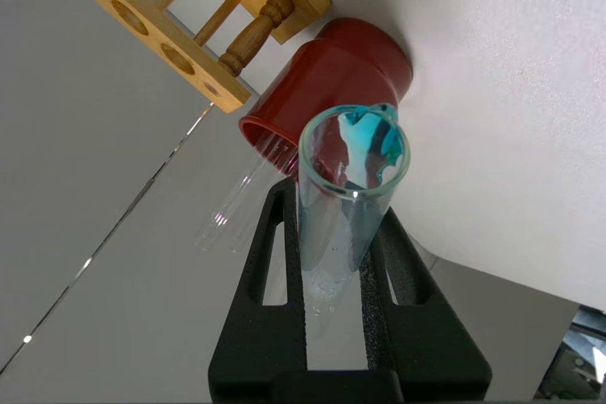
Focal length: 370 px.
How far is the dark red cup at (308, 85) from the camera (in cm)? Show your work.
Physical span ≈ 9.4 cm
Edges: (251, 108), (400, 49)
Span in pixels = √((400 - 251)² + (108 - 49)²) = 160 px
Distance = focal length × physical span / span in pixels = 370 × 9.4 / 160 = 21.7 cm
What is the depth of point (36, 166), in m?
0.351
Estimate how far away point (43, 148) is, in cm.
35.1
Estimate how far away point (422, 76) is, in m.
0.231
